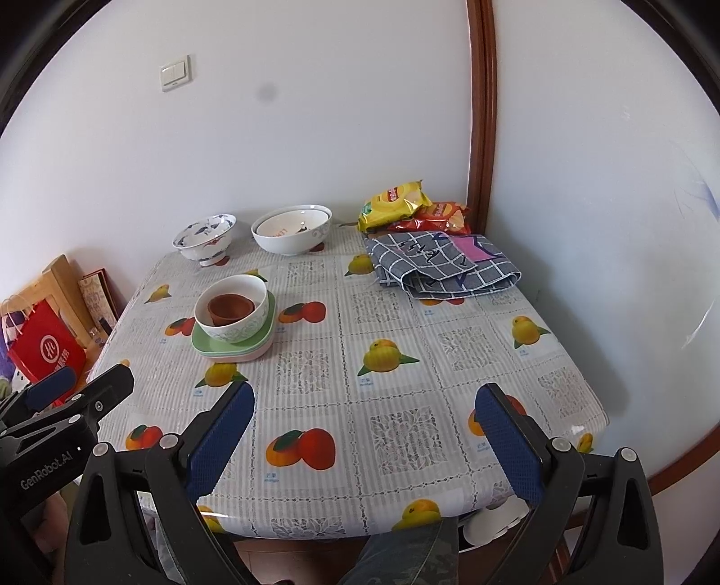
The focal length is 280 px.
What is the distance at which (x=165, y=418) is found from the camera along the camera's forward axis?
0.301 meters

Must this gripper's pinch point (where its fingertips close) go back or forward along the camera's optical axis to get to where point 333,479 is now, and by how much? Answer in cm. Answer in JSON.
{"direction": "forward", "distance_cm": 13.1}

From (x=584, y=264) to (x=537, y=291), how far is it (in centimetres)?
17.7

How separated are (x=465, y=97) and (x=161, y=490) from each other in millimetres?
887

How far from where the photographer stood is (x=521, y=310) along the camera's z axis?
447mm

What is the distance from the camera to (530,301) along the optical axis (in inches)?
24.63

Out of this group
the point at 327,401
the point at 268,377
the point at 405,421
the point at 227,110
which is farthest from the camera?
the point at 227,110

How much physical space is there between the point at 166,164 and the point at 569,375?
102.3 cm

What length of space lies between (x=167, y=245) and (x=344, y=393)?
751 millimetres

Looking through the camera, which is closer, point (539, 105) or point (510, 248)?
point (539, 105)

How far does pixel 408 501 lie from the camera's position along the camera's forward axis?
237mm

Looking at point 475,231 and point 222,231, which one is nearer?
point 222,231

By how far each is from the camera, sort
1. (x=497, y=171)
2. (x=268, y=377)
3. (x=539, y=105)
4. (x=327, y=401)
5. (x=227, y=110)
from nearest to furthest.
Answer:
(x=327, y=401) → (x=268, y=377) → (x=539, y=105) → (x=227, y=110) → (x=497, y=171)

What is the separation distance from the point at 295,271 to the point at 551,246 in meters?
0.572

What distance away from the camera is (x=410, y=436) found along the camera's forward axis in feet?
0.977

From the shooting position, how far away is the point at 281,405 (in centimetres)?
33.1

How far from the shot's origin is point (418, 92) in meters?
0.562

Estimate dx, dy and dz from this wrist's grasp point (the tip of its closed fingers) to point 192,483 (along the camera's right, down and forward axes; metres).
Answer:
(-0.050, 0.014, -0.073)

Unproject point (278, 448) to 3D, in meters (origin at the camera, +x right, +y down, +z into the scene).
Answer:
(-0.103, 0.167, 0.286)

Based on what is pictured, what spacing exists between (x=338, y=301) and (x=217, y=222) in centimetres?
46.0

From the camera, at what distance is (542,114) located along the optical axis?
0.409 m

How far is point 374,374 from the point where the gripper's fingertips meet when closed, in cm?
24.3

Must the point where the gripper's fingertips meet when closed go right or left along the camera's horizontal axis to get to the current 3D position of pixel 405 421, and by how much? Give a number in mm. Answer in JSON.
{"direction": "right", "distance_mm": 47}

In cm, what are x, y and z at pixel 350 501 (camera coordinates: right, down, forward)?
(-1.6, 20.4, 24.0)

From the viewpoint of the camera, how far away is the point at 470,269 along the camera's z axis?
0.491 m

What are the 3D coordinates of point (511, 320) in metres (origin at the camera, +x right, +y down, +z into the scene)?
(0.252, 0.023, 0.431)

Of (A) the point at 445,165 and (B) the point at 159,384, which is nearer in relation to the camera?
(B) the point at 159,384
